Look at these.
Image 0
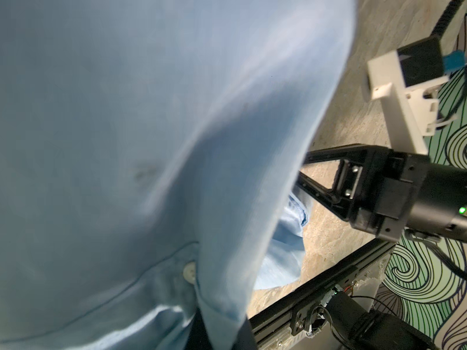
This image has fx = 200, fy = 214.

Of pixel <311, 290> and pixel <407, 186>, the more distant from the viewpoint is pixel <311, 290>.
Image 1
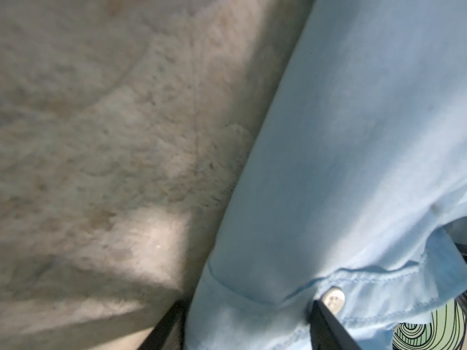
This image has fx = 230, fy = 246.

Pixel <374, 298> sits 0.121 meters from the camera.
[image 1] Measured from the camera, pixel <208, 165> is 0.071 meters away.
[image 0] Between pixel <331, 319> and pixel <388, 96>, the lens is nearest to pixel <388, 96>.
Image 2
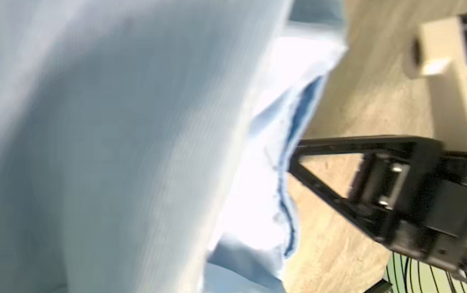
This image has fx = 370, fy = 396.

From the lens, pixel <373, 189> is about 0.275 meters away.
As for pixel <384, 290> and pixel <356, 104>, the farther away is pixel <384, 290>.
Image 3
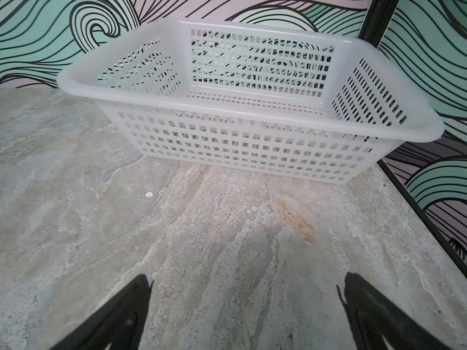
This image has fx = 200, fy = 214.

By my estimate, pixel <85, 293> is 0.170 meters from the camera.
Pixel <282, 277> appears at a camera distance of 0.179 meters.
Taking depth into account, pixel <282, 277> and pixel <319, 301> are 0.035 meters apart.
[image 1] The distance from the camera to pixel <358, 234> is 0.082 meters.
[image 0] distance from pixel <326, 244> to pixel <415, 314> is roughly 0.490 meters
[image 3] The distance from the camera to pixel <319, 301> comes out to 0.166 meters.
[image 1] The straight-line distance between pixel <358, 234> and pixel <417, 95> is 0.047 meters.
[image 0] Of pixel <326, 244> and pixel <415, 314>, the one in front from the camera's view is pixel <326, 244>.
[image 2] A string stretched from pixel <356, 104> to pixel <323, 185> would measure 0.139 meters.
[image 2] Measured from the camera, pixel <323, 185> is 0.284 meters away.
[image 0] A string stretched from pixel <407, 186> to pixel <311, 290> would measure 0.302 meters.
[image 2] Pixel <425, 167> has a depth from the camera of 0.264 meters.
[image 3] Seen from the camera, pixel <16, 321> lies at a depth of 0.159 meters.
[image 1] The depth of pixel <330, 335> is 0.071 meters.
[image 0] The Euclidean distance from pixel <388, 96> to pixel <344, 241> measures 0.295 meters.
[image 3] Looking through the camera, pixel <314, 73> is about 0.344 meters away.
